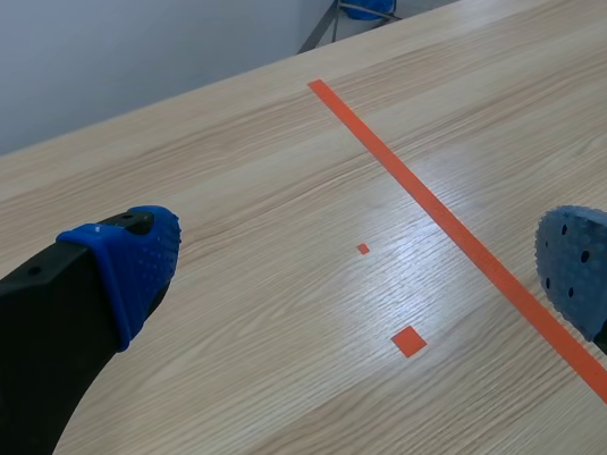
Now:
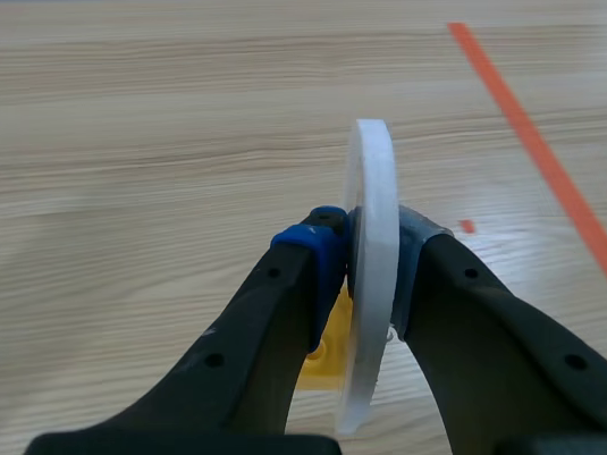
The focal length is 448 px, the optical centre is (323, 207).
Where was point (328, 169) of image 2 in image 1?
[252, 239]
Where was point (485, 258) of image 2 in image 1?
[381, 267]
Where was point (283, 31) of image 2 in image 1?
[181, 132]
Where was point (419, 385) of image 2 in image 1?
[359, 372]
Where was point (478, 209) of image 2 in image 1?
[367, 232]
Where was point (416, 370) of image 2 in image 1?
[355, 363]
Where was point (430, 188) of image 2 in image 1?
[330, 228]
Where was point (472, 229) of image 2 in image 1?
[367, 250]
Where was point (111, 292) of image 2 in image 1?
[125, 389]
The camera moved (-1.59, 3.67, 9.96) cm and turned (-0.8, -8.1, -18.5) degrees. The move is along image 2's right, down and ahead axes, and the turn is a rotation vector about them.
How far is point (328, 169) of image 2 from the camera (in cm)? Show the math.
Match in image 1: (252, 239)
Lens distortion: small
Corrected for the turn = (252, 239) rotated by (0.8, 8.1, 18.5) degrees = (309, 219)
Parallax in y = 219 - 169 = 50 px
Pixels from centre = 219 - 207 = 12 px
Depth = (focal length × move down - pixels from centre × move ahead) / parallax = (448 × 3.67 - 12 × 9.96) / 50 = (1644.16 - 119.52) / 50 = 1524.64 / 50 = 30.5 cm
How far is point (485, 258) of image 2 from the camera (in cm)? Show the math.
Match in image 1: (381, 267)
Lens distortion: small
Corrected for the turn = (381, 267) rotated by (0.8, 8.1, 18.5) degrees = (424, 288)
Parallax in x = 424 - 485 = -61 px
Pixels from centre = 424 - 323 = 101 px
Depth = (focal length × move right - pixels from centre × move ahead) / parallax = (448 × (-1.59) - 101 × 9.96) / (-61) = (-712.32 - 1005.96) / (-61) = -1718.28 / (-61) = 28.2 cm
